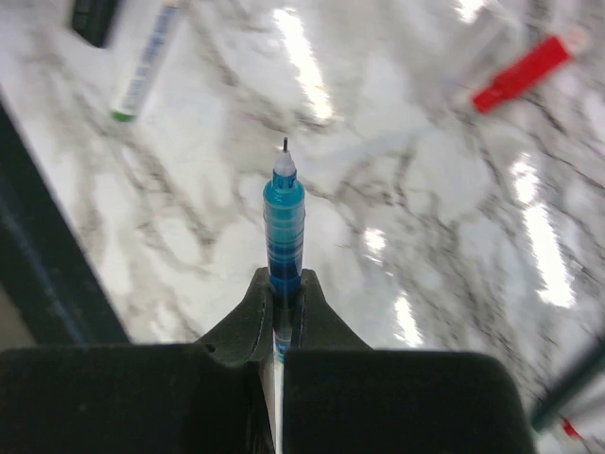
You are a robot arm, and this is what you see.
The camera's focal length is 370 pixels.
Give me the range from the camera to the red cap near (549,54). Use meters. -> Close to 0.130 m.
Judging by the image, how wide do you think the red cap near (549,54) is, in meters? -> That'd be about 0.010 m.
